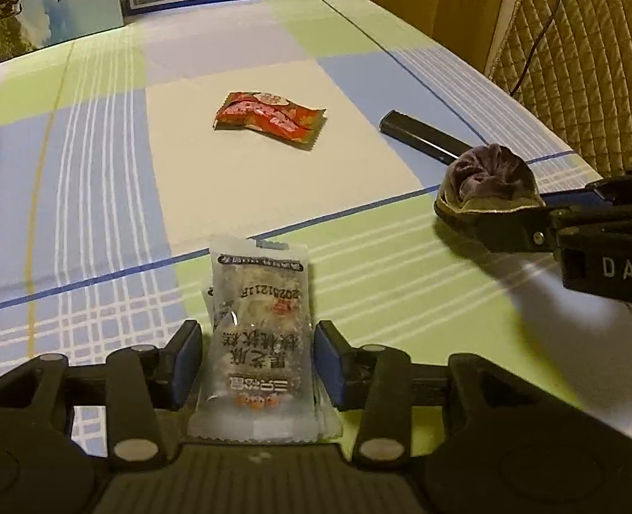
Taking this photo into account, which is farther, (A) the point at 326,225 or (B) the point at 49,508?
(A) the point at 326,225

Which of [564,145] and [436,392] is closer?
[436,392]

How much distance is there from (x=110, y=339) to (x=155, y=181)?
101 millimetres

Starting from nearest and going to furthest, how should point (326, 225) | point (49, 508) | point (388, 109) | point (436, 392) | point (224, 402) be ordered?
point (49, 508)
point (436, 392)
point (224, 402)
point (326, 225)
point (388, 109)

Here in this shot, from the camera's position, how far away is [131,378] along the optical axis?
8.3 centimetres

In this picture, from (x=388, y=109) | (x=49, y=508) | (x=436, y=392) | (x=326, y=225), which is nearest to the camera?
(x=49, y=508)

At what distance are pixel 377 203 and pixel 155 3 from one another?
1.239 ft

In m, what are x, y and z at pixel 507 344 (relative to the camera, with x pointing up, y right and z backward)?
(-0.041, 0.090, -0.179)

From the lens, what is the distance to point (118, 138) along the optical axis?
24.6cm

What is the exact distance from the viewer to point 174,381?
0.10 m

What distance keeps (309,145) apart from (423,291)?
118 millimetres

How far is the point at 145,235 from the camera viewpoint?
199 millimetres

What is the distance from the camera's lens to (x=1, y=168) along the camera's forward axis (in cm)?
22.0

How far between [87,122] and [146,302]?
16.5 cm

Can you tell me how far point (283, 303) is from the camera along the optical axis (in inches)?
6.03

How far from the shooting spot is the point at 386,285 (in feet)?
0.64

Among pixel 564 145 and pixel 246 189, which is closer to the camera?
pixel 246 189

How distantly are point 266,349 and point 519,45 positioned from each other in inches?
31.43

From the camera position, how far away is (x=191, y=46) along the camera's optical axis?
33.7 centimetres

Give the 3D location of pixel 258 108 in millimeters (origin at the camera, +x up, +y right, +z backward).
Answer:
(94, -36, -253)

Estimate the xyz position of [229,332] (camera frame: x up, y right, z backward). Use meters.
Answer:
(-0.026, -0.030, -0.142)

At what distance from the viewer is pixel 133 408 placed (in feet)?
0.23

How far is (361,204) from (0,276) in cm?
19.8
